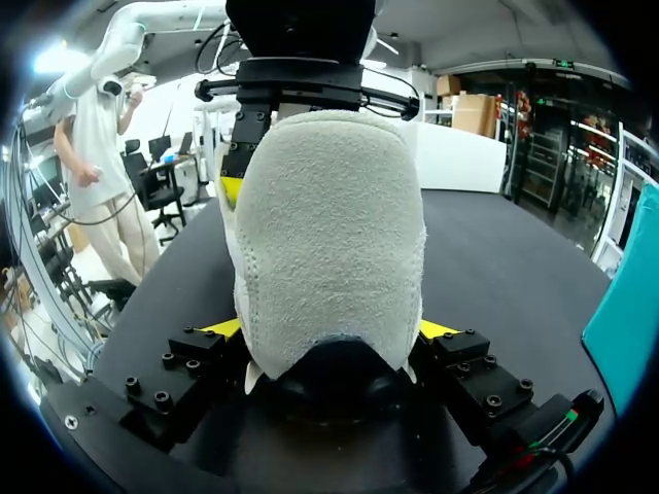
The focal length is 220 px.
does pixel x=278, y=336 sit closer to the lens than pixel x=512, y=257 does
yep
what is distance of pixel x=482, y=89 to the camera
I'd estimate 293.6 centimetres.
What's the depth of pixel x=216, y=274 in this frame?
About 18.1 centimetres.
Find the distance between pixel x=422, y=285 and the camera.
Close to 17.0 centimetres.
